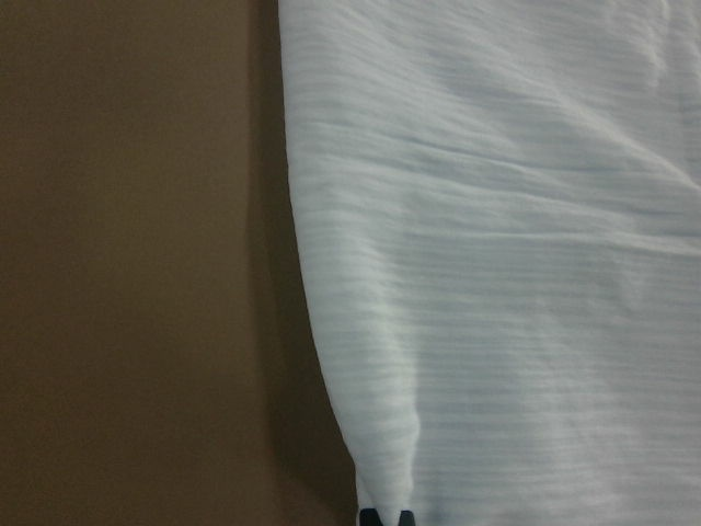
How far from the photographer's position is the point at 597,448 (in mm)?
183

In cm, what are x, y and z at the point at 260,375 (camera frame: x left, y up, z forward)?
(3.0, -3.6, 16.6)

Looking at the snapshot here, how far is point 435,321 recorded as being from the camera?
18.0 cm

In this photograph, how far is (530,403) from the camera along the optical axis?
18.1cm

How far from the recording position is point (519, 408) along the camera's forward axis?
0.589 ft

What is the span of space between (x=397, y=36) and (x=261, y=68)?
54mm

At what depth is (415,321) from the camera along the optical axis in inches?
6.99

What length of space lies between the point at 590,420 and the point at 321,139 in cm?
14.0

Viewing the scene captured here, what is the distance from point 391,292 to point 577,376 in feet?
0.25

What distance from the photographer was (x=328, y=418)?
0.17 metres

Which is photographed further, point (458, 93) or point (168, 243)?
point (458, 93)

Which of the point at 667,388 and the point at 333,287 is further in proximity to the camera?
the point at 667,388

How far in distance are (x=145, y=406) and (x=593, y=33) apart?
0.22m

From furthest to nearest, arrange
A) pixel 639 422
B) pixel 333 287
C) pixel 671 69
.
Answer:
pixel 671 69, pixel 639 422, pixel 333 287

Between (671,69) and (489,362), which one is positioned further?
(671,69)

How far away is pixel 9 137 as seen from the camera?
0.531 feet

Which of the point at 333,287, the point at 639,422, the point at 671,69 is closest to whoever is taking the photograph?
the point at 333,287

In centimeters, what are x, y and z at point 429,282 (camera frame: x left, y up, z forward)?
(-2.8, -0.6, 18.2)

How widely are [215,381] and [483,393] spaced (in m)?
0.09

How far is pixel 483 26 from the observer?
0.666 ft

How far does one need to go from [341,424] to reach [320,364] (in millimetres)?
20

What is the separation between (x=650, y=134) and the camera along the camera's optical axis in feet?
0.69

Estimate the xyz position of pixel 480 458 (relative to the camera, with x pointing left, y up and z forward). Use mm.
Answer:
(-44, -65, 173)
